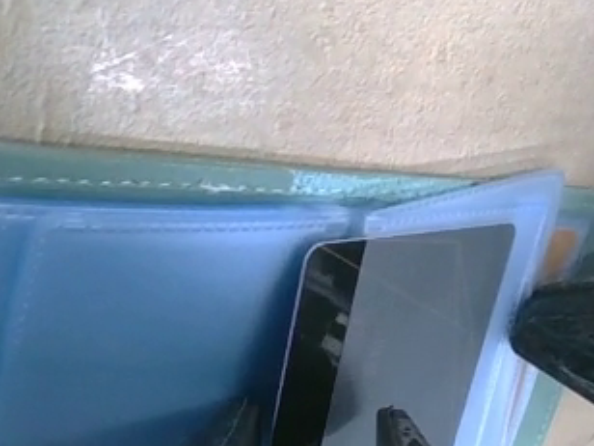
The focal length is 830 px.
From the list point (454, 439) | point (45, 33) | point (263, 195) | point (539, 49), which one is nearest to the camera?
point (45, 33)

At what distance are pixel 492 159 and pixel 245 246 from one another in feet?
0.185

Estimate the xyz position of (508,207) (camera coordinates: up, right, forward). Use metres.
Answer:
(0.003, 0.042, 0.163)

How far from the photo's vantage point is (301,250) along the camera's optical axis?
14.0 centimetres

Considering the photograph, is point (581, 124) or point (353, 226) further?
point (581, 124)

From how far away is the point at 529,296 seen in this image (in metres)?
0.179

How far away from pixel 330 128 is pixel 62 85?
0.044 m

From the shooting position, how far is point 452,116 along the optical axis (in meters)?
0.149

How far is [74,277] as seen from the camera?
118 mm

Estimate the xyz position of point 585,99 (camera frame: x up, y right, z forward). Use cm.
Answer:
(2.5, 5.9, 16.7)

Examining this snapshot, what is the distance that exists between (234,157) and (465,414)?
91mm

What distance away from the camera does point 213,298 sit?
5.25 inches

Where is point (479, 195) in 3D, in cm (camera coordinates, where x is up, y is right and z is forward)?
(0.5, 3.5, 15.6)

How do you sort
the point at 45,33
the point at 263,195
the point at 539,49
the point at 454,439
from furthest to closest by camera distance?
1. the point at 454,439
2. the point at 539,49
3. the point at 263,195
4. the point at 45,33

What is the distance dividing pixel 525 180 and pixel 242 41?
0.070 meters

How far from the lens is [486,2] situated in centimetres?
14.2

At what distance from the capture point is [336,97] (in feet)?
0.439

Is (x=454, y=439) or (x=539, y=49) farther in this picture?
(x=454, y=439)

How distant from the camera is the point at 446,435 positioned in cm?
18.2

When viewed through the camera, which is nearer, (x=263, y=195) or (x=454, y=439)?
(x=263, y=195)

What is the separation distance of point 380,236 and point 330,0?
0.138ft

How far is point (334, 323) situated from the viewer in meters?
0.148

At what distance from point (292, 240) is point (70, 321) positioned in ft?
0.124
